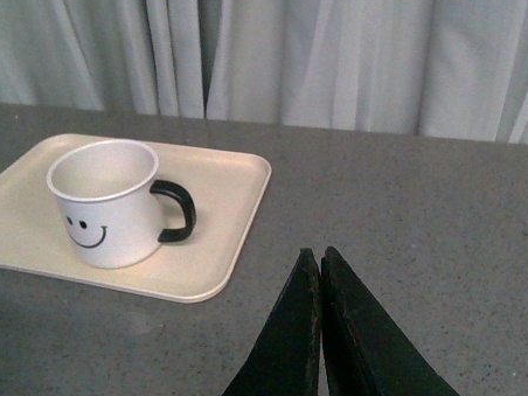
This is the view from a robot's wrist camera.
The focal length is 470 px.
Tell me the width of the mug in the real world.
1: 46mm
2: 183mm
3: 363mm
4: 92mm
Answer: 4
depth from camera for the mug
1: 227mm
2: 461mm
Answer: 2
